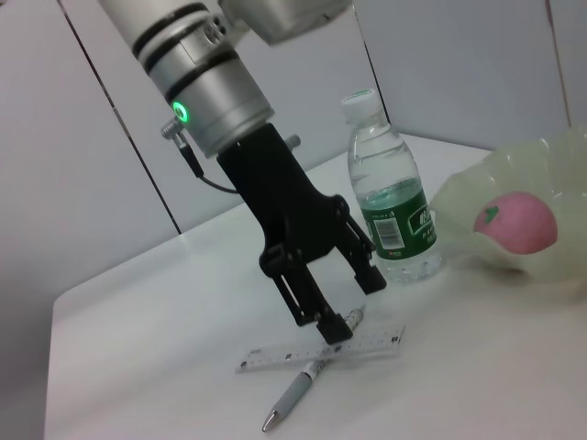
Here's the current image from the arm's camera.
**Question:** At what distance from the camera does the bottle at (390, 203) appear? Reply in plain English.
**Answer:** The camera is separated from the bottle at (390, 203) by 48.3cm.

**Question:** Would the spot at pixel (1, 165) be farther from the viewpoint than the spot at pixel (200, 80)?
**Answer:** Yep

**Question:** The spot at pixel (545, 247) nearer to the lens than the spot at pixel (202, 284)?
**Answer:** Yep

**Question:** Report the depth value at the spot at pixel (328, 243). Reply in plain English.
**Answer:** In this image, the depth of the spot at pixel (328, 243) is roughly 39.0cm.

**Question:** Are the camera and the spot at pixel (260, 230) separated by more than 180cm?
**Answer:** Nope

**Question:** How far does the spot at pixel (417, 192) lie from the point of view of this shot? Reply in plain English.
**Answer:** The distance between the camera and the spot at pixel (417, 192) comes out to 48.8cm.

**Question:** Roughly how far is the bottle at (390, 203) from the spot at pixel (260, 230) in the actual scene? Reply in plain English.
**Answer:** Straight-line distance, the bottle at (390, 203) to the spot at pixel (260, 230): 31.9cm.

